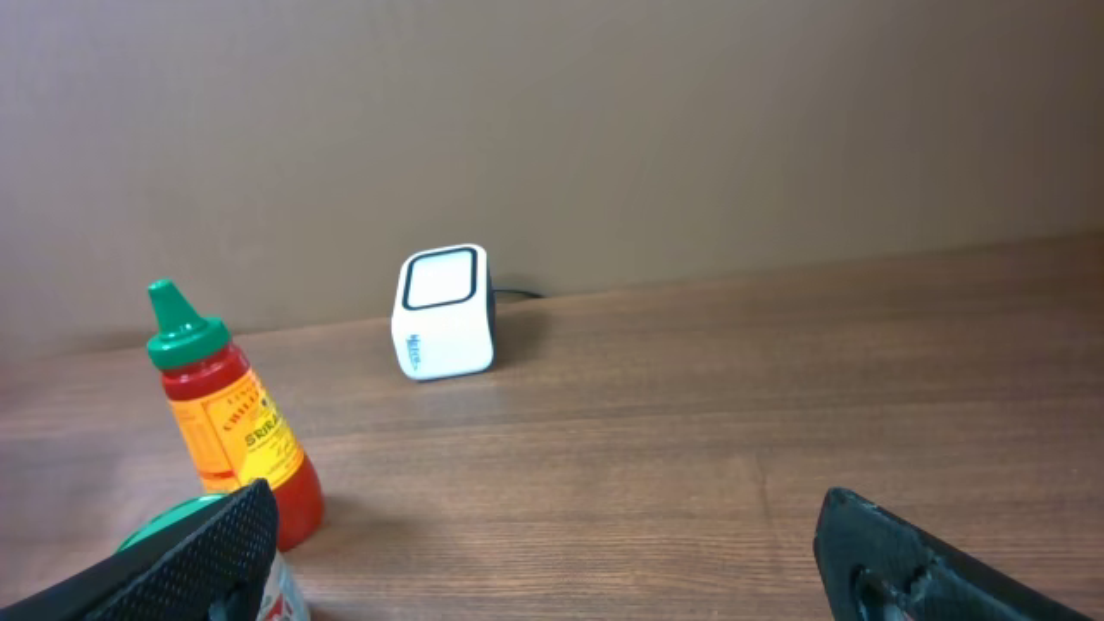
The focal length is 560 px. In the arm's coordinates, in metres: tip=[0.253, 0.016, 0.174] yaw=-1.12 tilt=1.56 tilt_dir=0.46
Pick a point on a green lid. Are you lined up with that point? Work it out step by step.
Green lid: at (194, 335)
Spot straight below the gripper: below the picture
Error right in the picture ~ -0.203 m
Error up in the picture ~ 0.195 m
Picture right, in the arm's axes = (cos(yaw), sin(yaw)) = (cos(-1.12), sin(-1.12)) = (0.436, -0.900)
Picture up, in the arm's axes = (-sin(yaw), cos(yaw)) = (0.900, 0.436)
Move = error right * picture right + error up * picture up = -0.203 * (0.436, -0.900) + 0.195 * (0.900, 0.436) = (0.087, 0.268) m
New position = tip + move = (0.253, 0.016) + (0.087, 0.268) = (0.340, 0.284) m
Distance to move = sqrt(0.087**2 + 0.268**2) = 0.282 m
Lined up (within 0.02 m)? 0.282 >= 0.02, so no
